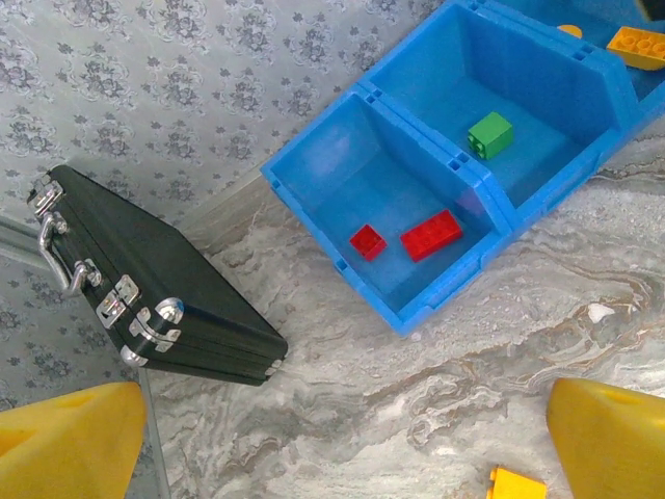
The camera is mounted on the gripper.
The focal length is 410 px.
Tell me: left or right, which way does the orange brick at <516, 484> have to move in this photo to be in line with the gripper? Left
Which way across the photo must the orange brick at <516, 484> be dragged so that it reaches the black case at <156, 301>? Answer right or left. Left
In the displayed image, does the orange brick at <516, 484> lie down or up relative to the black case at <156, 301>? Down
